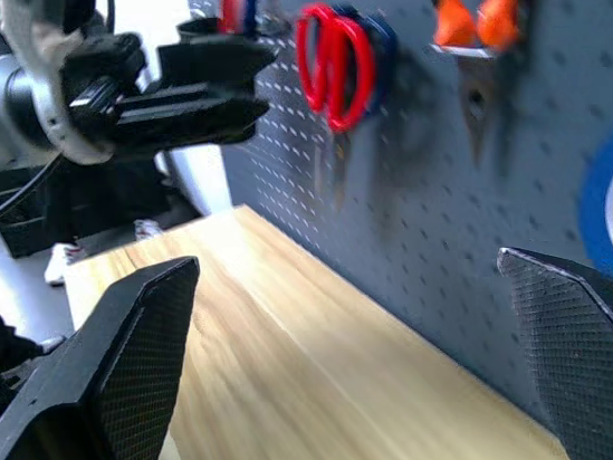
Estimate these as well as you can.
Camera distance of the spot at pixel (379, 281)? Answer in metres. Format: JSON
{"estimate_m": 0.475}
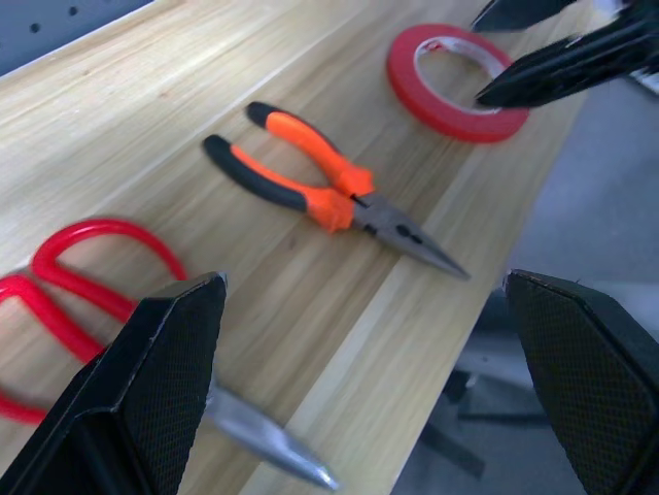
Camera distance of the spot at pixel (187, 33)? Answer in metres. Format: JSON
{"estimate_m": 0.276}
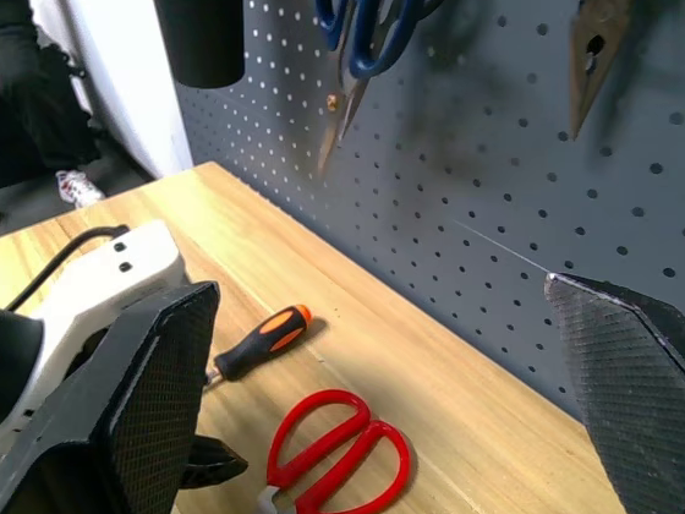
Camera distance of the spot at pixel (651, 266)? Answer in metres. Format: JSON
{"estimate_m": 0.252}
